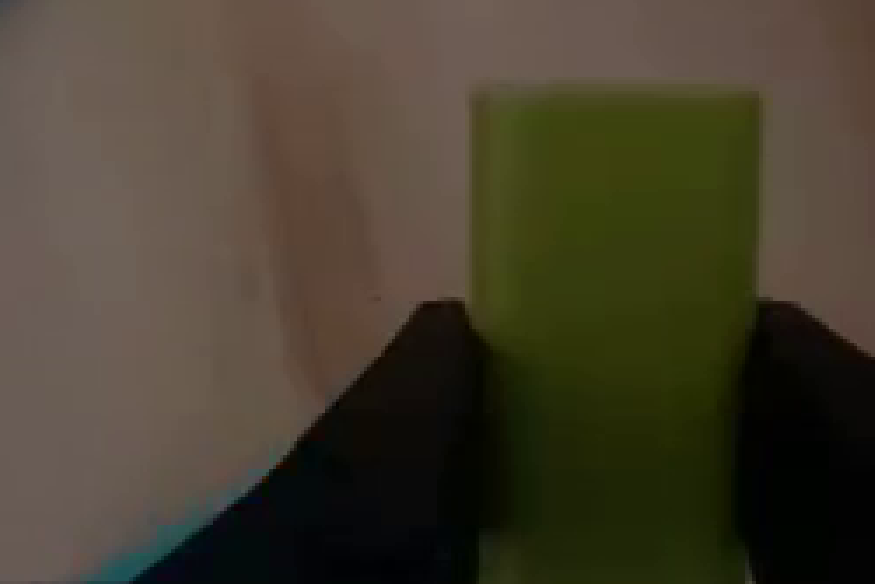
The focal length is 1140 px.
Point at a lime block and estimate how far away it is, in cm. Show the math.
Location: (614, 358)
Endpoints: (503, 428), (734, 432)
Size in pixels = √((734 - 503)² + (432 - 428)²) = 231 px
True size ≈ 1.9 cm
Depth = focal length · true size / size in pixels = 1140 · 1.9 / 231 = 9.4 cm
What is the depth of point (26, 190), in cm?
27.0
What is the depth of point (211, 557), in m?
0.06
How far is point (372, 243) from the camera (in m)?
0.25
